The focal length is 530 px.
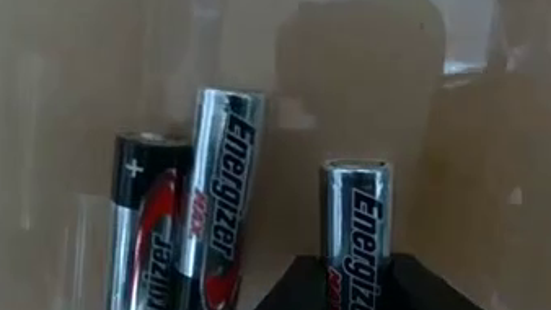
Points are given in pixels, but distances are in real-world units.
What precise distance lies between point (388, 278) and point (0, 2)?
3.72 inches

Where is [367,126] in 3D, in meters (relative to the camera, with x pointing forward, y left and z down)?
(0.113, -0.020, -0.006)

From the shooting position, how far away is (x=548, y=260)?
11.7 cm

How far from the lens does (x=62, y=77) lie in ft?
0.37

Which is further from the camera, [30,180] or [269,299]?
[30,180]

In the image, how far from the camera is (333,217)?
89 mm

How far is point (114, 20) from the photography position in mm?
111

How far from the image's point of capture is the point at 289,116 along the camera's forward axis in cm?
11.3

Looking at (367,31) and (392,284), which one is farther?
(367,31)

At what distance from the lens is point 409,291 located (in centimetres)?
8.3

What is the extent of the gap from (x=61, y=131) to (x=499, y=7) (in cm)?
9.6

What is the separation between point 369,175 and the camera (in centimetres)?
8.8

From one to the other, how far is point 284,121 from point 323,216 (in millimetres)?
29

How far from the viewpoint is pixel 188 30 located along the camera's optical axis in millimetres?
111

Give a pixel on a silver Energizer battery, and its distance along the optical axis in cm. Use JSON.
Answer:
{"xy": [357, 274], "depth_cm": 8.8}

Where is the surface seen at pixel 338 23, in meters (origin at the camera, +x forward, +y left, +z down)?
(0.109, -0.013, -0.027)

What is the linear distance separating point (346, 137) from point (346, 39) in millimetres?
20
